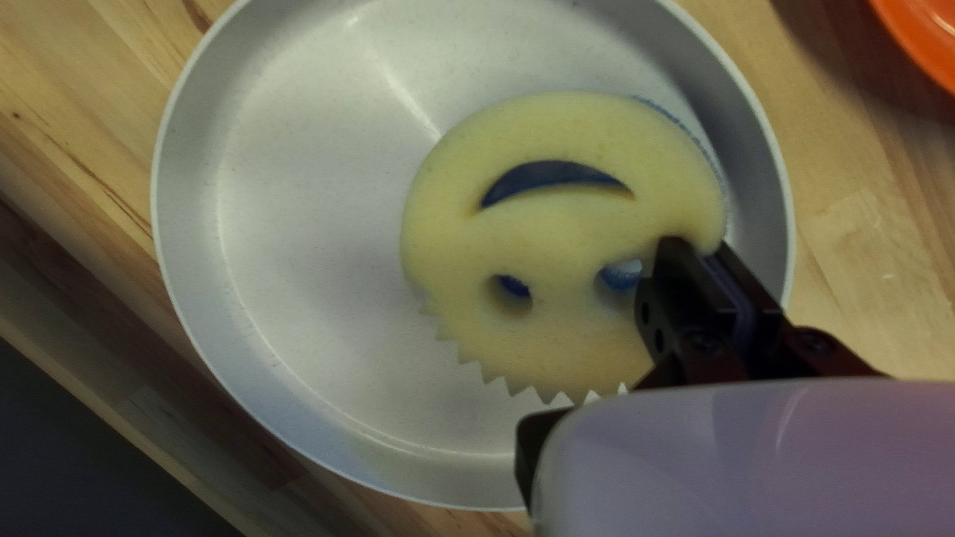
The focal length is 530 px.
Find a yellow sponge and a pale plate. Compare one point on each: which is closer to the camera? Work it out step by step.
Yellow sponge: pixel (558, 233), depth ≈ 15.5 cm
Pale plate: pixel (288, 248), depth ≈ 23.6 cm
Comparison: 15.5 < 23.6
Answer: yellow sponge
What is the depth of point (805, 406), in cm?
7.4
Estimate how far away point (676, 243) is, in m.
0.142
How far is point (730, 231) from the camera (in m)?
0.208
